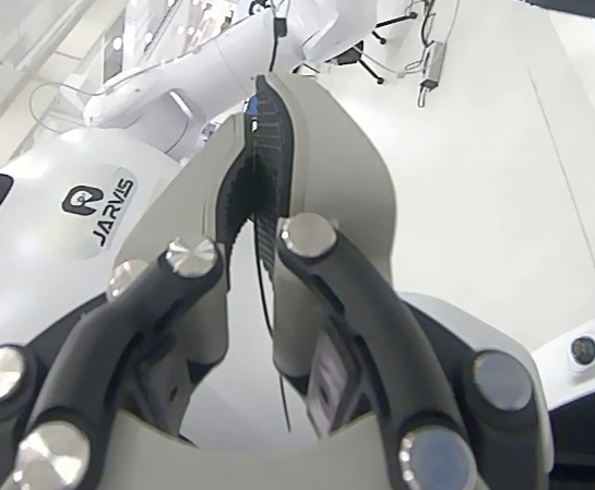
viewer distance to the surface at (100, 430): 68 millimetres
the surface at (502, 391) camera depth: 78 millimetres
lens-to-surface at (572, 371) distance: 992 millimetres
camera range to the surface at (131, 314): 81 millimetres
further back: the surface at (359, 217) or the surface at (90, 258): the surface at (90, 258)
